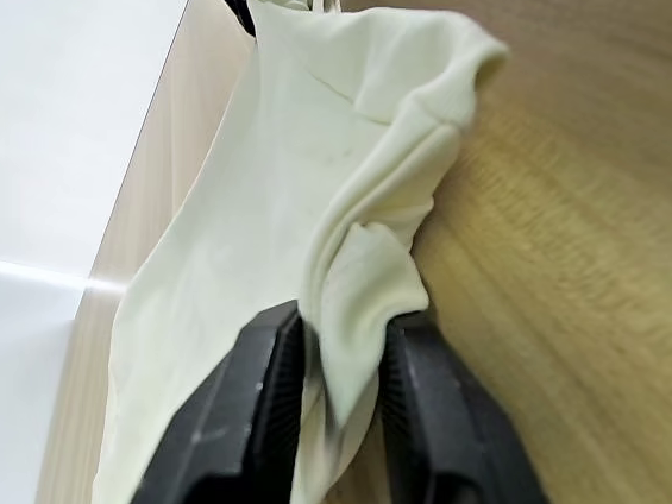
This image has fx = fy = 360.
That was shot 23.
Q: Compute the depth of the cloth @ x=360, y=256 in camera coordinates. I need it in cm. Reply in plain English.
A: The camera sees the cloth @ x=360, y=256 at a depth of 8.2 cm.
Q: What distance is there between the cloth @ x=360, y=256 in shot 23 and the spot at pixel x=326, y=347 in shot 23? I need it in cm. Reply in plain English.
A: The straight-line distance between the cloth @ x=360, y=256 in shot 23 and the spot at pixel x=326, y=347 in shot 23 is 2.2 cm.
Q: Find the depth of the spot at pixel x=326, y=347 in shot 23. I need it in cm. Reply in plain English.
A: The camera is separated from the spot at pixel x=326, y=347 in shot 23 by 7.7 cm.
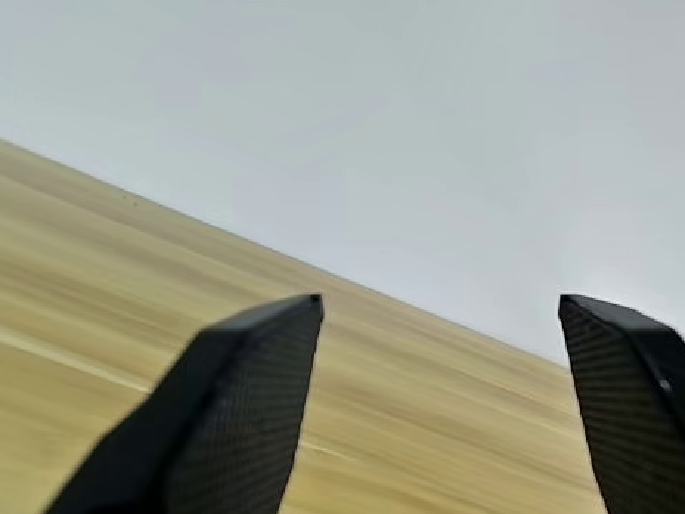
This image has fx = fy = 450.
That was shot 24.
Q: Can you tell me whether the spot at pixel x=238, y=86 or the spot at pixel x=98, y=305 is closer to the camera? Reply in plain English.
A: Between the spot at pixel x=238, y=86 and the spot at pixel x=98, y=305, the lens is nearest to the spot at pixel x=98, y=305.
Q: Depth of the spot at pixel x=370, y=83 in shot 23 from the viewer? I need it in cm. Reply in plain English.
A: Seen from the camera, the spot at pixel x=370, y=83 in shot 23 lies at a depth of 12.0 cm.
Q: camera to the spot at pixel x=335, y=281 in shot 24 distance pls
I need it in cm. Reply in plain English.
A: The camera's distance to the spot at pixel x=335, y=281 in shot 24 comes out to 55.4 cm.
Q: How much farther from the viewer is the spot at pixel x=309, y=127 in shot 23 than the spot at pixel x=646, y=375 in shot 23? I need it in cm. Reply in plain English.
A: Compared with the spot at pixel x=646, y=375 in shot 23, the spot at pixel x=309, y=127 in shot 23 is farther from the lens by 8.6 cm.
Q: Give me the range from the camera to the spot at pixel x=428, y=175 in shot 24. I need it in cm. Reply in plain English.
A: The distance from the camera to the spot at pixel x=428, y=175 in shot 24 is 52.9 cm.
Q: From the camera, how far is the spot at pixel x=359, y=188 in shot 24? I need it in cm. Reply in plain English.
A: Looking through the camera, the spot at pixel x=359, y=188 in shot 24 is about 53.6 cm away.
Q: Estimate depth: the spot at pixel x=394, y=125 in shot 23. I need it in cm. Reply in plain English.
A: The estimated depth of the spot at pixel x=394, y=125 in shot 23 from the camera is 8.9 cm.
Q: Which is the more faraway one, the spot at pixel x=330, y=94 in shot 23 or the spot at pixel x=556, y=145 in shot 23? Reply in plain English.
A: Depth comparison of the spot at pixel x=330, y=94 in shot 23 and the spot at pixel x=556, y=145 in shot 23: the farther is the spot at pixel x=330, y=94 in shot 23.
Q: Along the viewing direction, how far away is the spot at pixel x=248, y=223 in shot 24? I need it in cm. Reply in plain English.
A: Relative to the camera, the spot at pixel x=248, y=223 in shot 24 sits at a depth of 55.0 cm.
